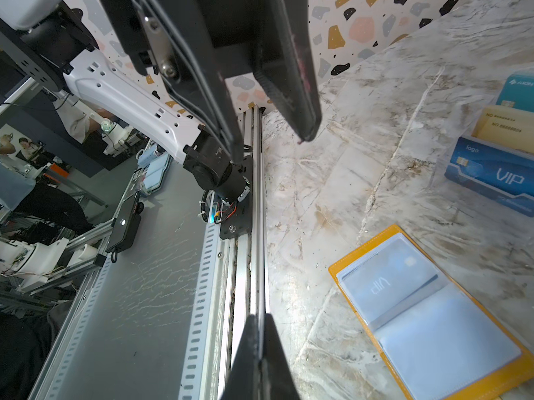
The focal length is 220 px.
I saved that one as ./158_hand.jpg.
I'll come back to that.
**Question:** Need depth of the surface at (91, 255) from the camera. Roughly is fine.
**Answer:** The surface at (91, 255) sits about 644 mm away.

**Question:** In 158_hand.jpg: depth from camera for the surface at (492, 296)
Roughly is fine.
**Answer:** About 223 mm from the camera.

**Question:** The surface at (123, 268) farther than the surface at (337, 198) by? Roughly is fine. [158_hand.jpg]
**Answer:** Just about 191 mm.

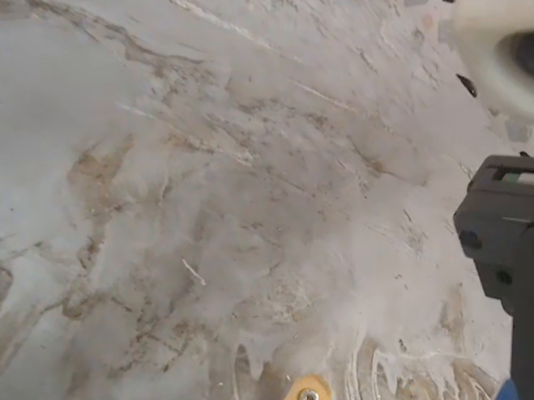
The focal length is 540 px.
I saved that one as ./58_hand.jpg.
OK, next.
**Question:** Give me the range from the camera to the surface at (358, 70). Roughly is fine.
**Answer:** It's 563 mm away.

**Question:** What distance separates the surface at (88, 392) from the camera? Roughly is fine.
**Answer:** Estimated at 257 mm.

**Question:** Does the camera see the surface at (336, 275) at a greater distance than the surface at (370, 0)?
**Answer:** No.

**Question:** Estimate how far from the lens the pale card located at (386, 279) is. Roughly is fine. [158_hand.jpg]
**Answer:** It's about 263 mm away.

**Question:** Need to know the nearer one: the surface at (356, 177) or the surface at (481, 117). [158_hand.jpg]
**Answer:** the surface at (481, 117)

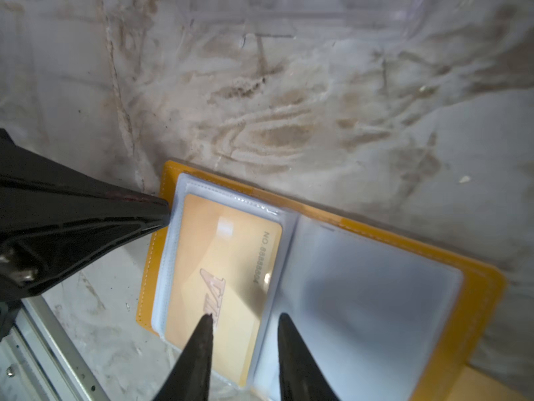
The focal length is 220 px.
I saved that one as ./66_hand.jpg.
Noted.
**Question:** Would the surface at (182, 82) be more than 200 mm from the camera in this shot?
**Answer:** No.

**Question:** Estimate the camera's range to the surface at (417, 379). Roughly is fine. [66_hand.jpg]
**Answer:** Around 103 mm.

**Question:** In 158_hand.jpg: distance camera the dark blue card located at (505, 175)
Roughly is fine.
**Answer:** Roughly 238 mm.

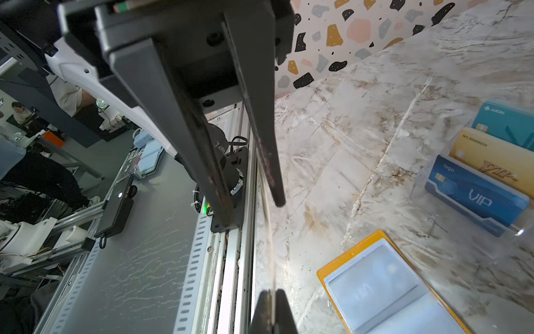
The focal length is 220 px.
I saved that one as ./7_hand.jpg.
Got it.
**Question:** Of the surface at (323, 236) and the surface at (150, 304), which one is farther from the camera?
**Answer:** The more distant is the surface at (150, 304).

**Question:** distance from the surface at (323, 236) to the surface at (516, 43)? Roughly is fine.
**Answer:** About 436 mm, straight-line.

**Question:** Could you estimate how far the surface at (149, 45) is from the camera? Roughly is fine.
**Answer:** The surface at (149, 45) sits about 87 mm away.

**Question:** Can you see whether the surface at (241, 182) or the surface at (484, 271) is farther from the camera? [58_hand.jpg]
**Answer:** That's the surface at (241, 182).

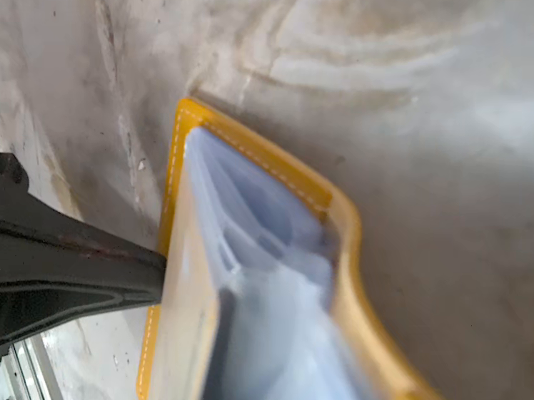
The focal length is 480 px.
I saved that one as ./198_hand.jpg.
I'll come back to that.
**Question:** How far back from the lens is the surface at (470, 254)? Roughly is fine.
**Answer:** Somewhere near 83 mm.

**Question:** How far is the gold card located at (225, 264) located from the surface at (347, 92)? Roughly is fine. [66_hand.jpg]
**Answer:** Straight line: 94 mm.

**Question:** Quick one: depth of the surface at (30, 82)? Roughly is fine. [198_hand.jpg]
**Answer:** Somewhere near 210 mm.

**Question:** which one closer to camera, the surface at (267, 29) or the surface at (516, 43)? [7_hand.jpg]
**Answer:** That would be the surface at (267, 29).

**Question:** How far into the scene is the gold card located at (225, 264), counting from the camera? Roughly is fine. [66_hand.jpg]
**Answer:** It's about 114 mm away.

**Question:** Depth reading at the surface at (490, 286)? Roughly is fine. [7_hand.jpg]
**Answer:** It's roughly 216 mm from the lens.

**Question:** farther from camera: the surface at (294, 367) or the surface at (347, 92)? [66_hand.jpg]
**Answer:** The surface at (347, 92), by depth.

